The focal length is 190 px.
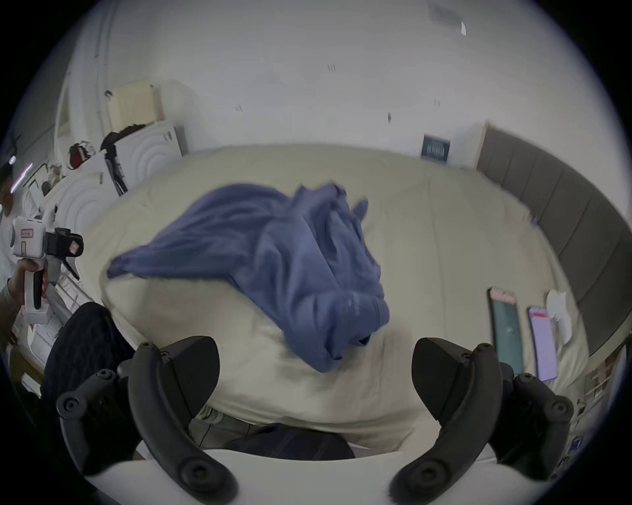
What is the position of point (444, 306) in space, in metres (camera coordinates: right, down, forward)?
(0.184, 0.077, 0.220)

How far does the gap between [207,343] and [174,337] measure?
0.195m

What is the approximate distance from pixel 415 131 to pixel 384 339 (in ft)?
3.766

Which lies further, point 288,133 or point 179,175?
point 288,133

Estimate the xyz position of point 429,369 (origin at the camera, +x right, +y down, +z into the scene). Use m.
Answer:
(0.055, 0.056, 0.068)

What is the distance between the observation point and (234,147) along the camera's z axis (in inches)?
39.46

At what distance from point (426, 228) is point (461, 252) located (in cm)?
8.8

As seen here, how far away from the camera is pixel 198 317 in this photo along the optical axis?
21.7 centimetres

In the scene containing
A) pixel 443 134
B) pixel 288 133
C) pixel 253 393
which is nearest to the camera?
pixel 253 393

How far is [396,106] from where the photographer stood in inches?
30.55

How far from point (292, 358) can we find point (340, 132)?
3.817ft

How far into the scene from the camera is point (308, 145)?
86.6 centimetres

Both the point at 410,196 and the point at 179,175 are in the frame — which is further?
the point at 179,175

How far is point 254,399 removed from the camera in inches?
5.91

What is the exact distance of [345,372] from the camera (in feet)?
0.573

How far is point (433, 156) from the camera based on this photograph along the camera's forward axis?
0.901m

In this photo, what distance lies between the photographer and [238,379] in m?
0.165

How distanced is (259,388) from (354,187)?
464 millimetres

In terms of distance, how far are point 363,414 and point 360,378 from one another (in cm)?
4.1

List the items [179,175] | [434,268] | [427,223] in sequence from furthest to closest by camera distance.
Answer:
[179,175]
[427,223]
[434,268]

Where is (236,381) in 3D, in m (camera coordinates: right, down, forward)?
(-0.088, 0.142, 0.163)

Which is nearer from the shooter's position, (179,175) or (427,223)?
(427,223)

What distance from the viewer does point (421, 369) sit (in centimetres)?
7.5
